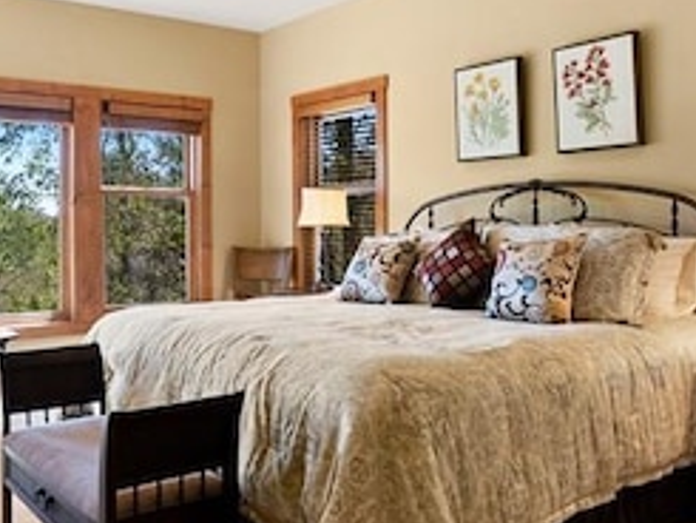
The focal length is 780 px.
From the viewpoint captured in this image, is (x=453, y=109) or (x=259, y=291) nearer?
(x=453, y=109)

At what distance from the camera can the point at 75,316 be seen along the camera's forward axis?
17.6 ft

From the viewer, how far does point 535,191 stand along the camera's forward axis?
4345 mm

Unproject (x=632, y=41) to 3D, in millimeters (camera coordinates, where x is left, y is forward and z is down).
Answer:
(-1332, 3844, -1063)

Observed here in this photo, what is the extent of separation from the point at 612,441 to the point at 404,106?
2899 mm

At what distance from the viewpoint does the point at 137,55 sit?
557 cm

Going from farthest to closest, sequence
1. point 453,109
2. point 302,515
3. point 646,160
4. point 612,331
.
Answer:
point 453,109 > point 646,160 > point 612,331 > point 302,515

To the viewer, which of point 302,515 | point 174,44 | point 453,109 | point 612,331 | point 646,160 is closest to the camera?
point 302,515

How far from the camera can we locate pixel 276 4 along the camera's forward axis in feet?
18.1

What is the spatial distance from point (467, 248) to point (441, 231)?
55 centimetres

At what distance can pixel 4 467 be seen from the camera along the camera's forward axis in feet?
9.32

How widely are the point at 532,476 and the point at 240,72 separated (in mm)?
4523

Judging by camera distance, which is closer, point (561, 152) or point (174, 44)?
point (561, 152)

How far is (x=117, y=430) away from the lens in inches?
77.7

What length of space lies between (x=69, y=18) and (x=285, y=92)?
1699mm

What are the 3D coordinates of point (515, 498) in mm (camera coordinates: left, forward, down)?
(-467, 2353, 679)

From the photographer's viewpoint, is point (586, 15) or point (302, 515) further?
point (586, 15)

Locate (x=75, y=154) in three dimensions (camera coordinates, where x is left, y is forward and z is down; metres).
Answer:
(1.95, 5.31, -0.76)

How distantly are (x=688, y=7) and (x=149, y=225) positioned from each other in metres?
3.83

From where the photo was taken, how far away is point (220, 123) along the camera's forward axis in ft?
19.7

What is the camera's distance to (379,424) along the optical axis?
2.04m

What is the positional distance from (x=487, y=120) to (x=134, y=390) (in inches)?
102

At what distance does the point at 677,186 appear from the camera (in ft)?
12.4
